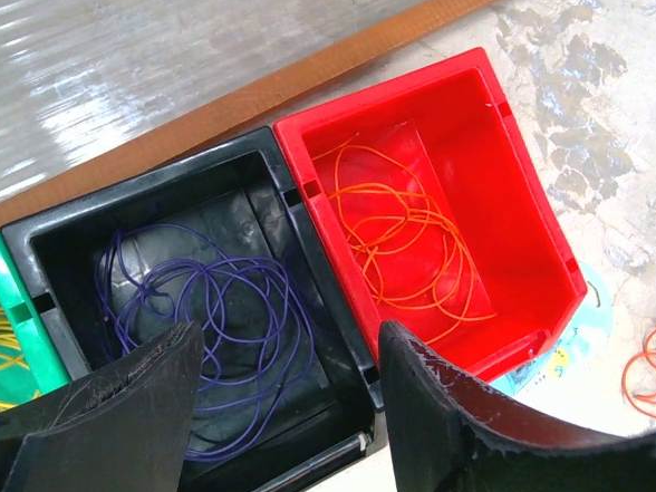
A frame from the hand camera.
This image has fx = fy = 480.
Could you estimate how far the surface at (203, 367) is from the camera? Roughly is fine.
Approx. 27 cm
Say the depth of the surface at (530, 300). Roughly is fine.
Approx. 29 cm
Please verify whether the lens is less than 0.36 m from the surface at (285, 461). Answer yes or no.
Yes
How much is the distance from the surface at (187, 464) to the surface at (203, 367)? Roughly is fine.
Approx. 5 cm
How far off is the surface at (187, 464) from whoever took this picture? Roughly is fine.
Approx. 26 cm
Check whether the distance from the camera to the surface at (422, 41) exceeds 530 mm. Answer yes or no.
No
